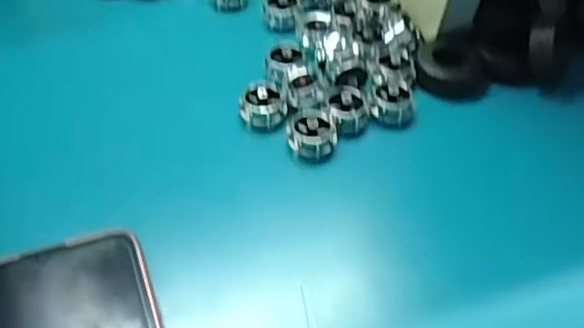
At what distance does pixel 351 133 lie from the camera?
33.6 centimetres

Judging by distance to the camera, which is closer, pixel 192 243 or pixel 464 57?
pixel 464 57

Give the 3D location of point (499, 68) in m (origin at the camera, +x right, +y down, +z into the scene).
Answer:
(0.118, -0.054, 0.361)

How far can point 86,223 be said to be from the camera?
0.390m

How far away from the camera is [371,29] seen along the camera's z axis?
1.244 ft

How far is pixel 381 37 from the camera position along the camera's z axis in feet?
1.241

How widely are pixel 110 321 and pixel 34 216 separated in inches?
6.09

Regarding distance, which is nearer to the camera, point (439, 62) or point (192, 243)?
point (439, 62)

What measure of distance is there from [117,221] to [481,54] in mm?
242

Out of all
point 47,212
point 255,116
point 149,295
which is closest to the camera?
point 149,295

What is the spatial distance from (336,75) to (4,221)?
207 millimetres

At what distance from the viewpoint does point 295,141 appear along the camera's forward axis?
324 mm

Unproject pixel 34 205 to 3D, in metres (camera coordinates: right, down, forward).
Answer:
(-0.154, 0.025, 0.374)

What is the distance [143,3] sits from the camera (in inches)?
16.89

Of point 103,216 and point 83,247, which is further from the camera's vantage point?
point 103,216

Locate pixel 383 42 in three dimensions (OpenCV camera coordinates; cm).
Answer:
(5.5, -7.3, 37.8)

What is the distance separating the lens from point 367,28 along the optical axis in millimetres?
380

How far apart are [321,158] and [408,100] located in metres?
0.061

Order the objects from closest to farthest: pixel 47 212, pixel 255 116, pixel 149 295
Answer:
pixel 149 295, pixel 255 116, pixel 47 212

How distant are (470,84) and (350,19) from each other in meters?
0.085

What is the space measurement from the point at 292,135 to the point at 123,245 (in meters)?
0.104

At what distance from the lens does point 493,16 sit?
1.208 ft

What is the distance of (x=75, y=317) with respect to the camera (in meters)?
0.246
